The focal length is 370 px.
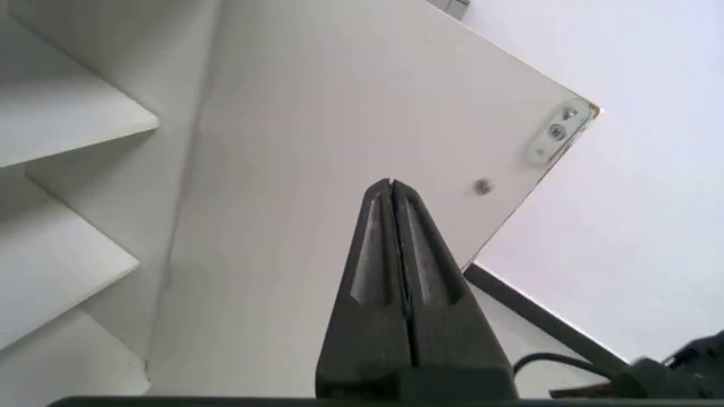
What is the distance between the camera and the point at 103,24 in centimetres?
32.9

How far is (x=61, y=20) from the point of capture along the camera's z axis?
34.0 centimetres

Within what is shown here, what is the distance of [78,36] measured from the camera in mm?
345

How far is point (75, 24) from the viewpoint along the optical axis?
1.110 feet

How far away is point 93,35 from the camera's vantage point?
1.113ft
